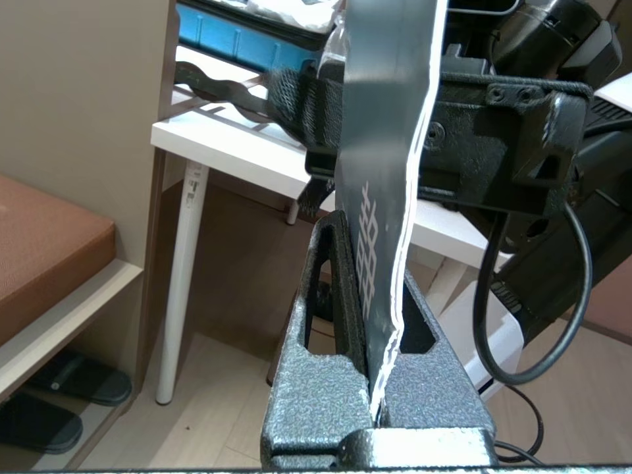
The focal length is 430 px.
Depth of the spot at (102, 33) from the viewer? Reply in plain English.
The spot at (102, 33) lies at roughly 24.9 inches from the camera.
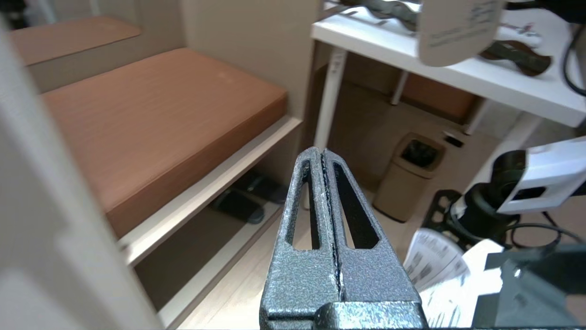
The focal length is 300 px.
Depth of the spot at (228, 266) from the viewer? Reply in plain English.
The spot at (228, 266) lies at roughly 38.1 inches from the camera.
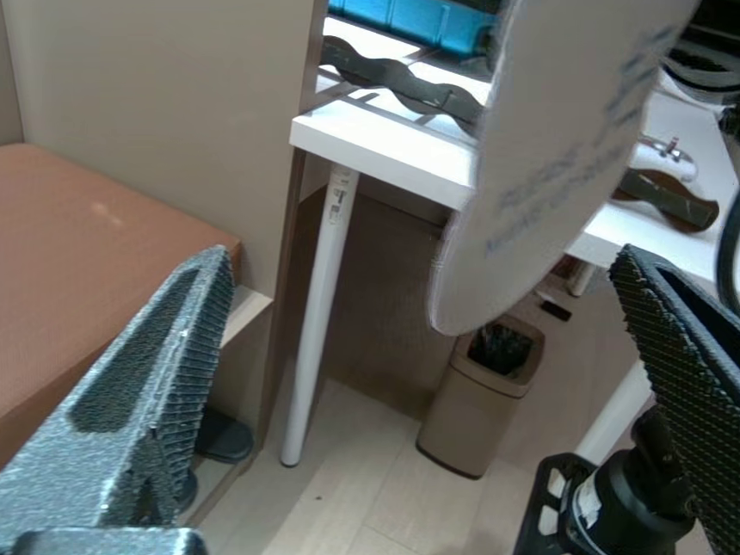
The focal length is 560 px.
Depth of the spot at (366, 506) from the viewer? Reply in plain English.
The spot at (366, 506) lies at roughly 41.7 inches from the camera.
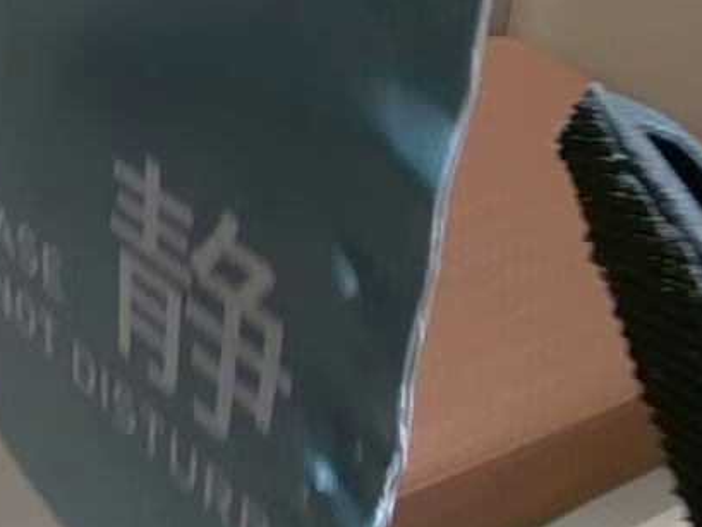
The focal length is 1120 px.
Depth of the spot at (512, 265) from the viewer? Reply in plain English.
The spot at (512, 265) lies at roughly 30.8 inches from the camera.
